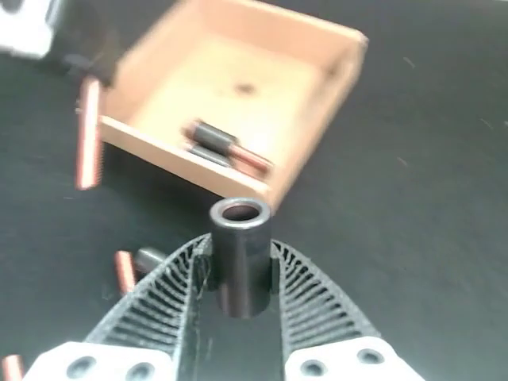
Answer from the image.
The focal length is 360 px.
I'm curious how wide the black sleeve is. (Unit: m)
Roughly 0.020 meters.
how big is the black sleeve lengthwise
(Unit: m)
Roughly 0.043 meters.
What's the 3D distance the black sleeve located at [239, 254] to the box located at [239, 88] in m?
Roughly 0.222 meters.
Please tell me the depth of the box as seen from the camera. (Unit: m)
Roughly 0.308 meters.
